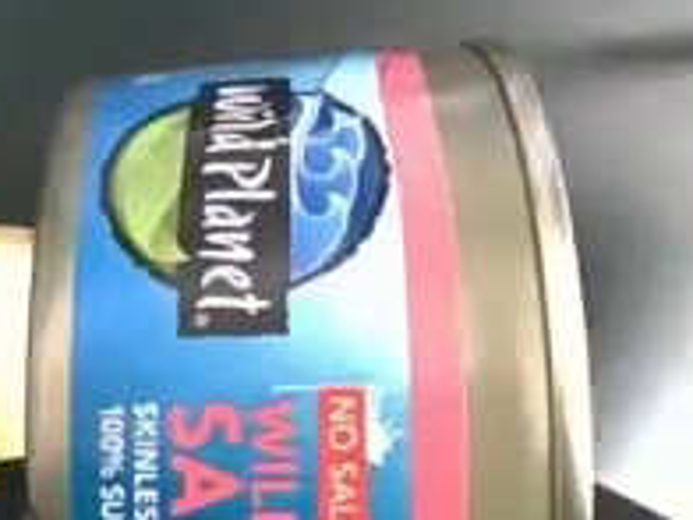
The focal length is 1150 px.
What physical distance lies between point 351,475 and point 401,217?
21 millimetres

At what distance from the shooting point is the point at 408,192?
9.3 cm

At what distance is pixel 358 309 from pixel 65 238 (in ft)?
0.08

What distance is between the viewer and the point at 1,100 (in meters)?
0.29

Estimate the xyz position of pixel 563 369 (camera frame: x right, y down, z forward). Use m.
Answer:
(0.016, 0.009, 0.091)

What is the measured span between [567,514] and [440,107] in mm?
35

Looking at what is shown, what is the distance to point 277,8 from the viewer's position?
342mm

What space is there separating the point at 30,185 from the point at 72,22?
1.78 inches

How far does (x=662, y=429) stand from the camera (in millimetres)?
444

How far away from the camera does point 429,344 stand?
8.8 cm

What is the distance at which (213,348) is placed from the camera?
0.09m

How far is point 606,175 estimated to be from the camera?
421 mm

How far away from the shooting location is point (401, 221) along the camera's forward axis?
0.09 m

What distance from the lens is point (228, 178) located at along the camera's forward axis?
0.09 meters

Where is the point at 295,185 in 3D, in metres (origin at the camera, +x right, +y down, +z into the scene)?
(-0.004, -0.006, 0.093)

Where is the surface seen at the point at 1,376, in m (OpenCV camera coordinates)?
(-0.082, 0.028, 0.263)

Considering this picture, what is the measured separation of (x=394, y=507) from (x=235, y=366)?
0.62 inches
